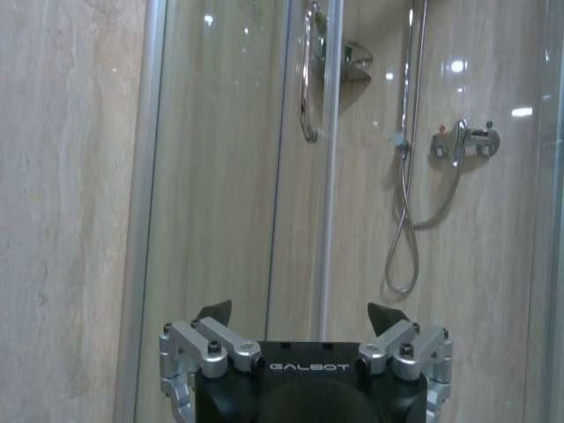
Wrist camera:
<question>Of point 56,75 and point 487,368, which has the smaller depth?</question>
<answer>point 56,75</answer>
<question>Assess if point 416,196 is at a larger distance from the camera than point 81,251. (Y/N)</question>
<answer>Y</answer>
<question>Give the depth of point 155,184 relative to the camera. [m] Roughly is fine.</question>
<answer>0.67</answer>
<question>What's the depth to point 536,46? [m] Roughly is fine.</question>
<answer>0.97</answer>
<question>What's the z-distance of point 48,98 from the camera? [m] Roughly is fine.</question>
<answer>0.53</answer>
